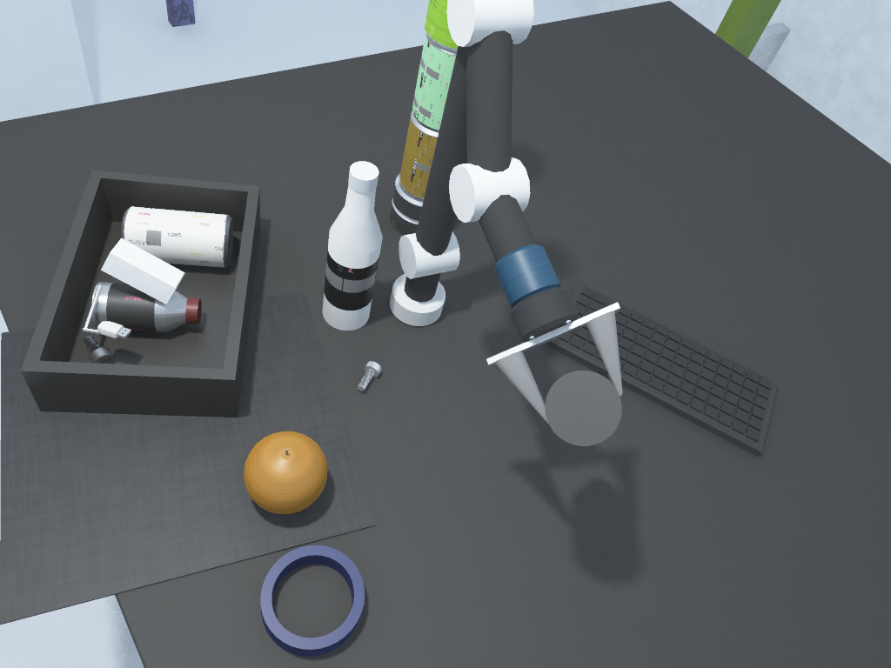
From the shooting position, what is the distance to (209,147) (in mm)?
1039

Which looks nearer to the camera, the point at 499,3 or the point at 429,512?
the point at 499,3

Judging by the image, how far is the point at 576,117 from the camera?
50.38 inches

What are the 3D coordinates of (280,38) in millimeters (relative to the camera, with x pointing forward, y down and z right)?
(2551, -1079, -602)

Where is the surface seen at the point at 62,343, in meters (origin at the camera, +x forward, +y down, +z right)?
(0.749, 0.010, -0.411)

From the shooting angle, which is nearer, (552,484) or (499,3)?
(499,3)

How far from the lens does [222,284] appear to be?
0.879 metres

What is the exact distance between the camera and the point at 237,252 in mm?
917

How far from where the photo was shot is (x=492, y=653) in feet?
2.214

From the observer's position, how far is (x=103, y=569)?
25.66 inches

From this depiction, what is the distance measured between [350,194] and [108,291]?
0.295 metres

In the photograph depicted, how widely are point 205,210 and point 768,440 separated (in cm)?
78.7

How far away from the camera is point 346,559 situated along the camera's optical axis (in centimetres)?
67.9

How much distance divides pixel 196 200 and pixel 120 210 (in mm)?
99

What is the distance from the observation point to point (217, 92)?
3.683ft

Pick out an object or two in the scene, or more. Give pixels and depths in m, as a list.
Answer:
- bottle (353, 253): 0.772 m
- bolt (370, 372): 0.830 m

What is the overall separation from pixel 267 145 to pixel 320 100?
0.503 feet

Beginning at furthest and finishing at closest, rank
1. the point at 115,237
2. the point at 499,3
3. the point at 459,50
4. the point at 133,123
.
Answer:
the point at 133,123, the point at 115,237, the point at 459,50, the point at 499,3
